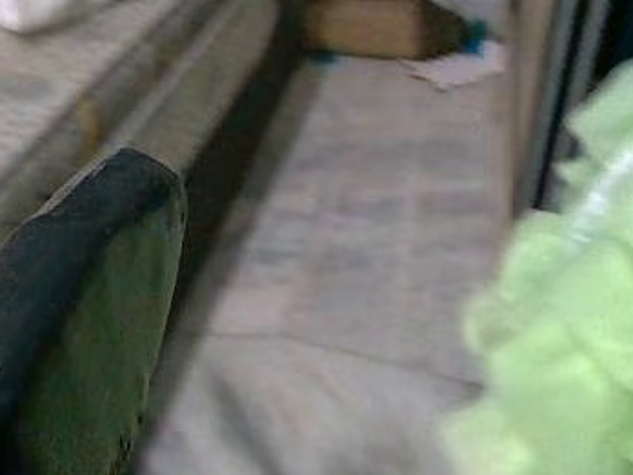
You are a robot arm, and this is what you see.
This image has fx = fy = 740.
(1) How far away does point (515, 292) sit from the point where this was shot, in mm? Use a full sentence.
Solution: From the lens, point (515, 292) is about 679 mm away.
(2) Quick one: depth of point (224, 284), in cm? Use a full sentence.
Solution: Relative to the camera, point (224, 284) sits at a depth of 113.7 cm.
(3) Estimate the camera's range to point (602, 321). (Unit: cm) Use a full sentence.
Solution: The depth of point (602, 321) is 46.6 cm.
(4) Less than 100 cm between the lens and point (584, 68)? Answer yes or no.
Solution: yes
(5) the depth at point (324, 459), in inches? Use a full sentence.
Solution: The distance from the camera to point (324, 459) is 36.7 in.
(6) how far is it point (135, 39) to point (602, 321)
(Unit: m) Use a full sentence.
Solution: The direct distance between point (135, 39) and point (602, 321) works out to 0.653 m.
